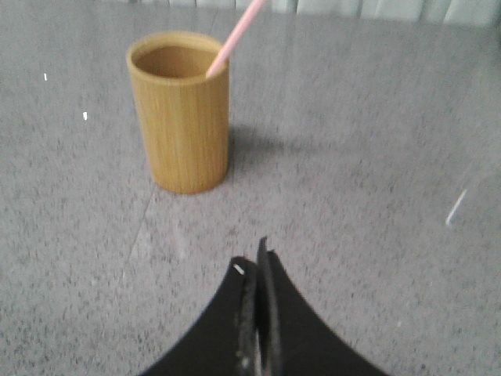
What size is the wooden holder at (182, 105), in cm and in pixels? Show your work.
Real size ≈ 14.4 cm
Opposite edges: (171, 32), (203, 189)
Apparent size = √((203 − 171)² + (189 − 32)²) = 160 px
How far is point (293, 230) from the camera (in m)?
0.35
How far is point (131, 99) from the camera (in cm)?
48.4
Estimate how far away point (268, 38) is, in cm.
61.0
